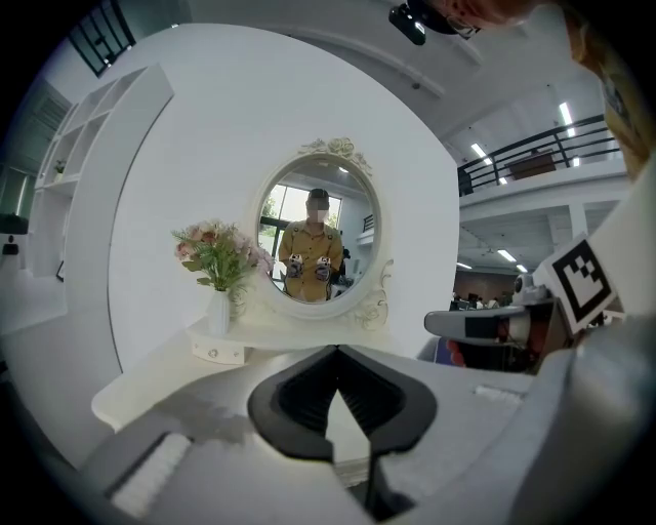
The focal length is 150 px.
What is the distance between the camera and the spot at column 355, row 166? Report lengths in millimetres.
545
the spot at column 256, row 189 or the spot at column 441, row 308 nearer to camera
spot at column 256, row 189
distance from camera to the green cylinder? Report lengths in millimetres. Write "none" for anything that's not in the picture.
none
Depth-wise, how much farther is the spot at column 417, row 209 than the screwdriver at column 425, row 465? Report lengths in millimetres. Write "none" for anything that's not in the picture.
none
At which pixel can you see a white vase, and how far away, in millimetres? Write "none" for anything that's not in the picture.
column 217, row 313, 357 mm
